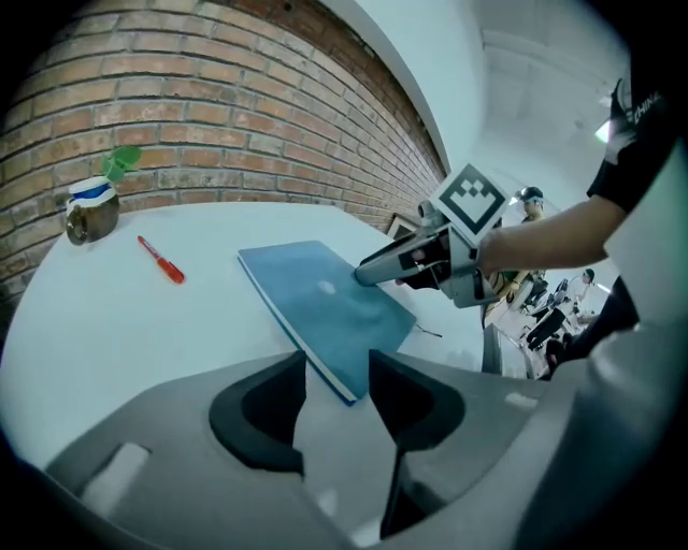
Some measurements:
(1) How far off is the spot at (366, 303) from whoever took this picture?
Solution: approx. 195 mm
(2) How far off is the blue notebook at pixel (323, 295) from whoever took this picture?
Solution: approx. 182 mm
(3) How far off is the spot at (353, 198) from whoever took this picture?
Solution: approx. 856 mm
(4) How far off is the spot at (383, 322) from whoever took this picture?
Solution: approx. 176 mm
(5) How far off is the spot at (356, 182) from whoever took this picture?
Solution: approx. 794 mm
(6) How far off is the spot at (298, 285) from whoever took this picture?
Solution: approx. 184 mm
